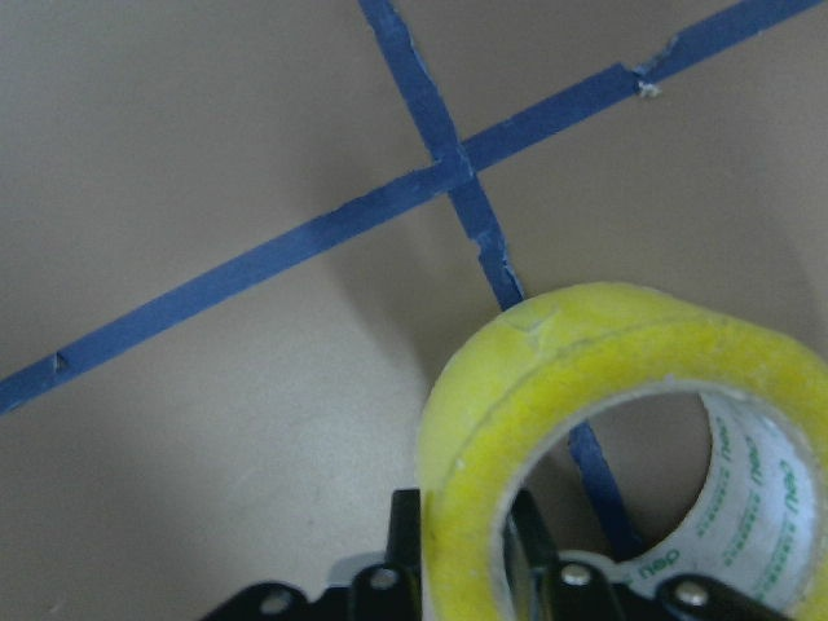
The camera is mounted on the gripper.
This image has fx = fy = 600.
For alignment with the tape at (582, 349), how much vertical motion in the tool frame does the gripper need?
A) 2.0 inches up
B) 2.0 inches down
-> A
which way to nudge the arm for the tape at (582, 349), left or right
A) right
B) left
-> A
